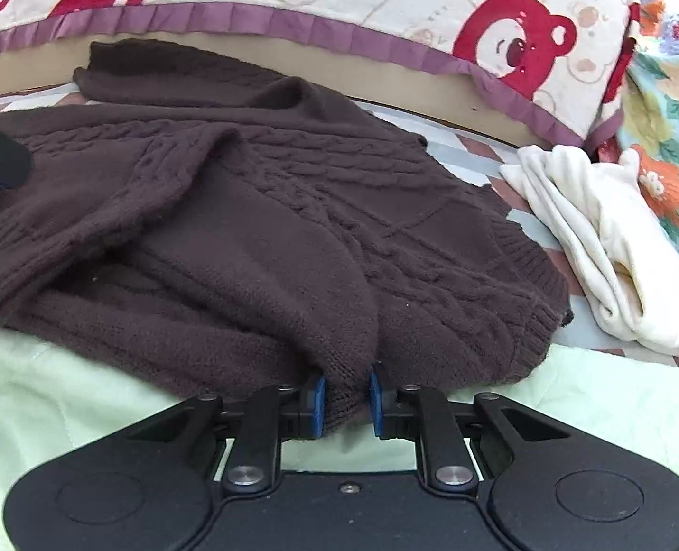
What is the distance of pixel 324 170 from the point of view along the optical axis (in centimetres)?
28.9

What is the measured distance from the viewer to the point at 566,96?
47.3 centimetres

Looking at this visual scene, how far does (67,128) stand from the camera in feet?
0.874

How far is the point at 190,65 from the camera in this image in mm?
411

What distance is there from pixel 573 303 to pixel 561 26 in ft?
1.544

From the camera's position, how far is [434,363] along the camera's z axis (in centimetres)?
16.7

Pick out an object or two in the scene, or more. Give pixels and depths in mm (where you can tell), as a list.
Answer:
- folded cream garment [605, 244]: 279 mm
- purple frill [332, 33]: 414 mm
- dark brown cable-knit sweater [269, 211]

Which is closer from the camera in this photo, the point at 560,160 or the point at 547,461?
the point at 547,461

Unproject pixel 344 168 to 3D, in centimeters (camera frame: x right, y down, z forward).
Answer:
(0.4, -9.4, 30.0)

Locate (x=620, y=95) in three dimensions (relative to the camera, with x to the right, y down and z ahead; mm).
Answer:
(533, -358, 445)

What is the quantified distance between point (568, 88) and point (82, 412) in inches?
29.06

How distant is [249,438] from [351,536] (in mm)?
34

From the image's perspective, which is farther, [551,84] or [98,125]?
[551,84]

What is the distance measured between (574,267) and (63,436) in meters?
0.442

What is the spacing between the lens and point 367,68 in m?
0.467

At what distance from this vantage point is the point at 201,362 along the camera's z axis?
0.454 ft

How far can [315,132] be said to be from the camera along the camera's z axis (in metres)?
0.335

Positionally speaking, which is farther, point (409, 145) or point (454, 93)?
point (454, 93)
